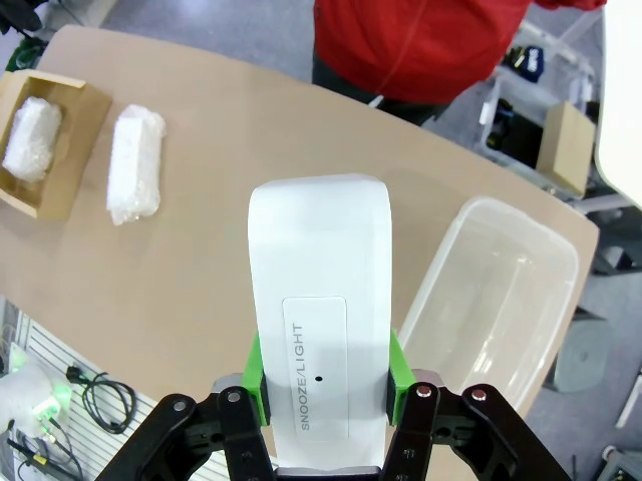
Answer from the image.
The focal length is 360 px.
Which of these is closer to the viewer: the spot at x=400, y=305 or the spot at x=329, y=81? The spot at x=400, y=305
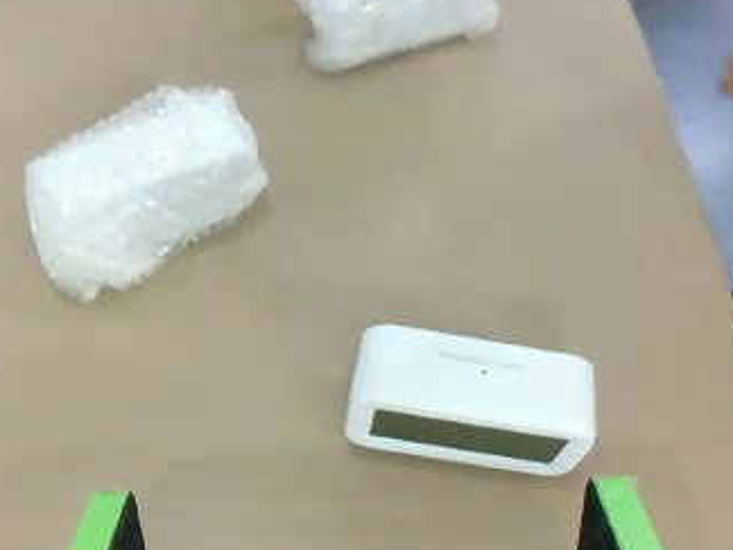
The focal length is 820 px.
Which of these is closer to the viewer: the bare white clock at x=473, y=399 or the spot at x=136, y=374? The bare white clock at x=473, y=399
